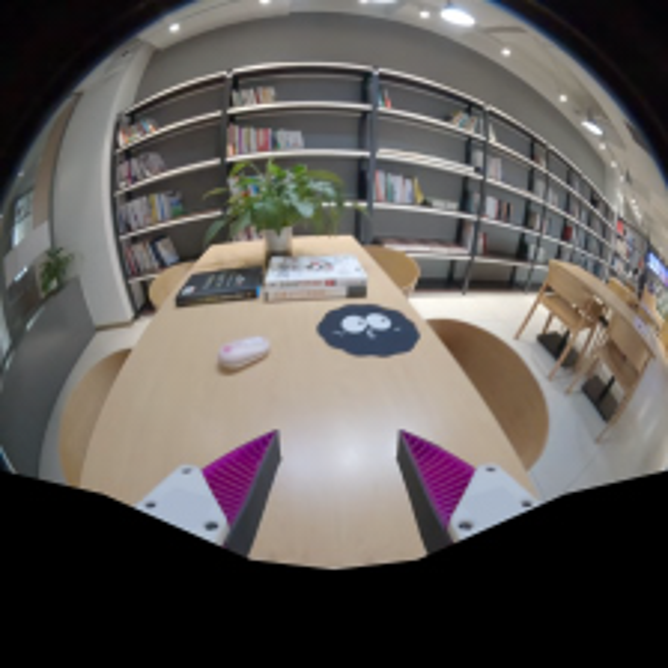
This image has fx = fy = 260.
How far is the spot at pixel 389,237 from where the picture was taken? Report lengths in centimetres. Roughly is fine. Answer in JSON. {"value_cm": 239}
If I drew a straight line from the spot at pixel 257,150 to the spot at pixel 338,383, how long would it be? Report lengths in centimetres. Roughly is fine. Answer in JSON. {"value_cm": 198}
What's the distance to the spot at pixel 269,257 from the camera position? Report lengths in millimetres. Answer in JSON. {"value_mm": 851}
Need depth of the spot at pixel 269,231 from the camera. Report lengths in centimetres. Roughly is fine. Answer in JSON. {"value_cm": 79}
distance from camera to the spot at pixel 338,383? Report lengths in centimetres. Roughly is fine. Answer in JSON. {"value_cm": 43}
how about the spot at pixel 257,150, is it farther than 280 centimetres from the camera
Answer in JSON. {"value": false}
